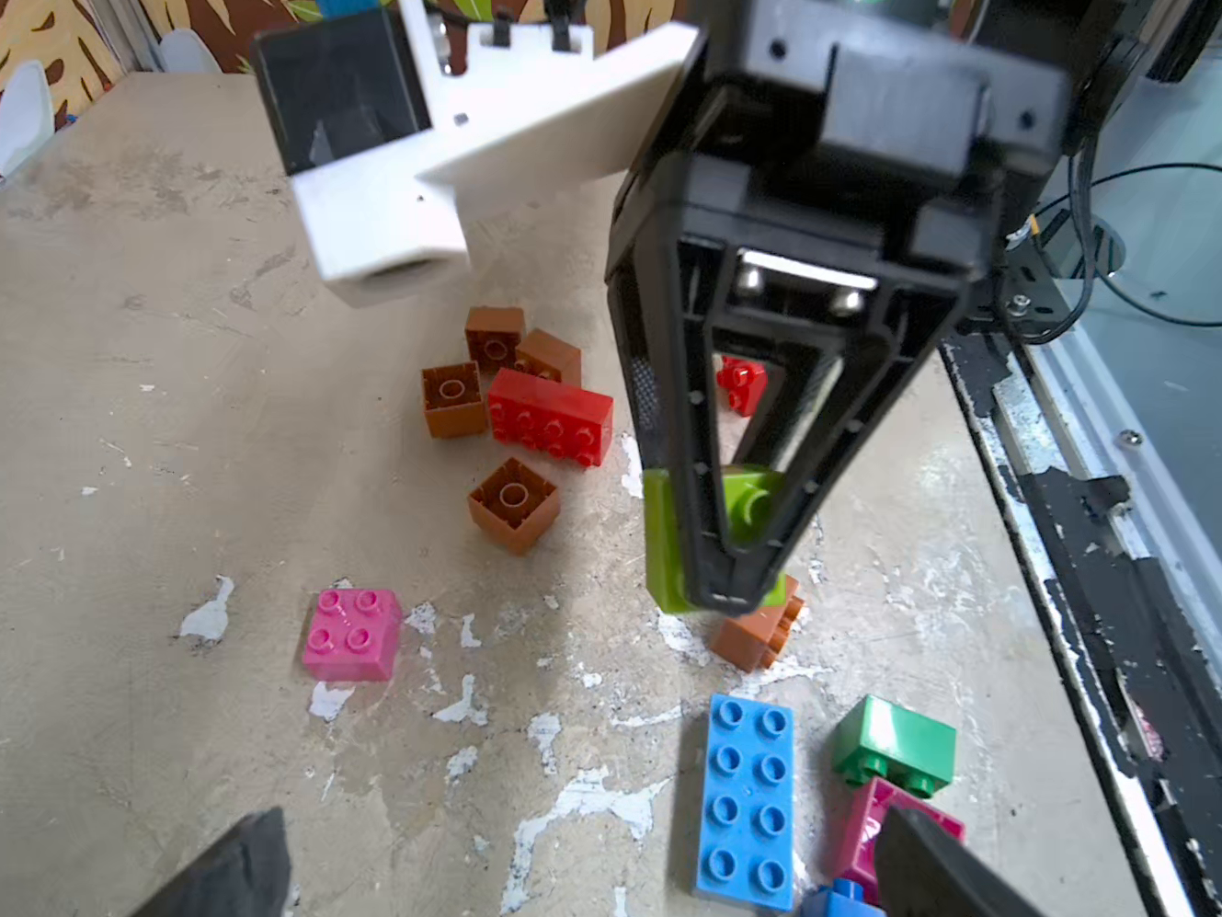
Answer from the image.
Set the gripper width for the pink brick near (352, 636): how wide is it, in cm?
About 3.6 cm.
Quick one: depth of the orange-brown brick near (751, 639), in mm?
The camera is 245 mm from the orange-brown brick near (751, 639).
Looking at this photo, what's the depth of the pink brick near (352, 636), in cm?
25.2 cm or so.
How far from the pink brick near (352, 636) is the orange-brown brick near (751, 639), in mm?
Estimated: 161 mm.
